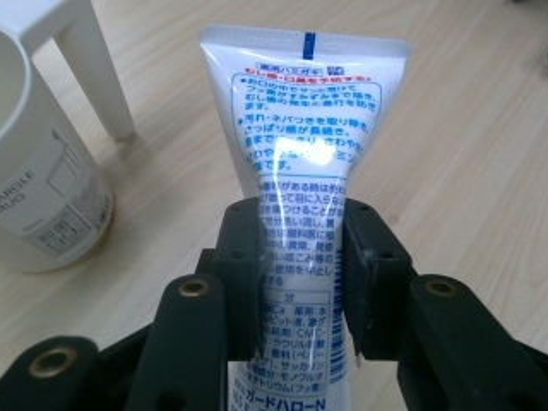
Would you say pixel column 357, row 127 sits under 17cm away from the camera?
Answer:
Yes.
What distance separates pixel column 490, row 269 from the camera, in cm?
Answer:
21.0cm.
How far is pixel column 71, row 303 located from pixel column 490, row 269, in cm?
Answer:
22.6cm.
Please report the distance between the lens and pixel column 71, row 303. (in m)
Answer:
0.183m.
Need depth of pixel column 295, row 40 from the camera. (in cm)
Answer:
10.4cm.
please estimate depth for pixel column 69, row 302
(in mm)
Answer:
183mm.
